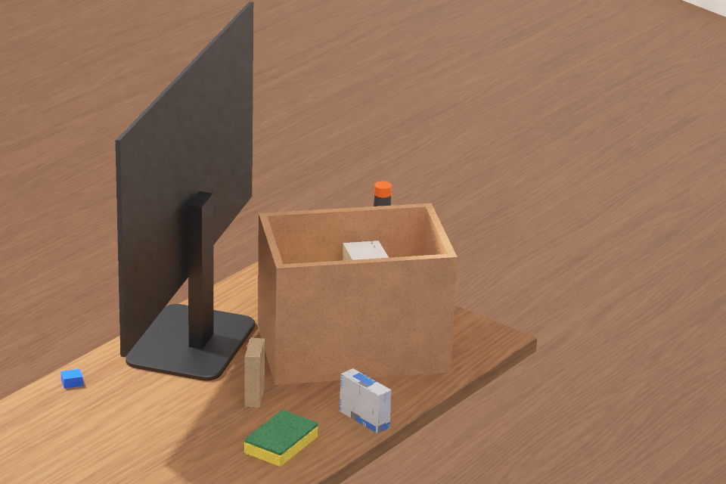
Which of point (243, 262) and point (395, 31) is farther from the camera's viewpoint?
point (395, 31)

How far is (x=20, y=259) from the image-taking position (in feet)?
18.36

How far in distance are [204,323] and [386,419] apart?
38.8 centimetres

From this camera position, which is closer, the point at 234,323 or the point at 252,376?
the point at 252,376

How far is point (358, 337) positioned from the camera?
3699 mm

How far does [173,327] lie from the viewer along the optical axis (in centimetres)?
385.3

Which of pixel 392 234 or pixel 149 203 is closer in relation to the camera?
pixel 149 203

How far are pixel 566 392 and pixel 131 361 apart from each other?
161.1cm

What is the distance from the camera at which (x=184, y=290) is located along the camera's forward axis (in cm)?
548.1

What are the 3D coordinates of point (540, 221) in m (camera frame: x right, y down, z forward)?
(0.467, -0.055, 5.872)

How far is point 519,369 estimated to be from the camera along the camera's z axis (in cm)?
518.9

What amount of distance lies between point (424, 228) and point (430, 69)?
2.95 m

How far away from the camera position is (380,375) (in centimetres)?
374.2

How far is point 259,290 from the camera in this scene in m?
3.84

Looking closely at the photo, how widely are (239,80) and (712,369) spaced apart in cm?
181.3

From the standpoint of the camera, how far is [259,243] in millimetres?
3792

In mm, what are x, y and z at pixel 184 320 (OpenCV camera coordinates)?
(-311, 136, 3875)
